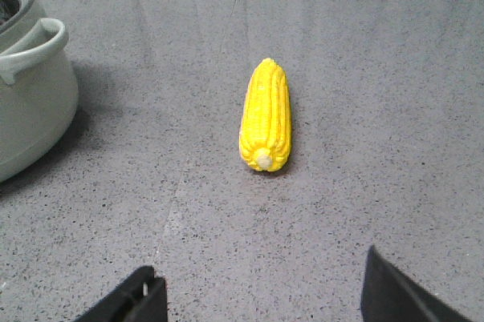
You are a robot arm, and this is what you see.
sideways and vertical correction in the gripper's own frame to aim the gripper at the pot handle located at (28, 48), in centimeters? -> Left 19.3 cm, up 5.9 cm.
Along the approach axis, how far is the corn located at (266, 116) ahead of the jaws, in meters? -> About 0.273 m.
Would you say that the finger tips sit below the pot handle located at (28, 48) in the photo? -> Yes.
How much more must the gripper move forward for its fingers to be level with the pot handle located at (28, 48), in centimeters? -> About 25.0 cm.
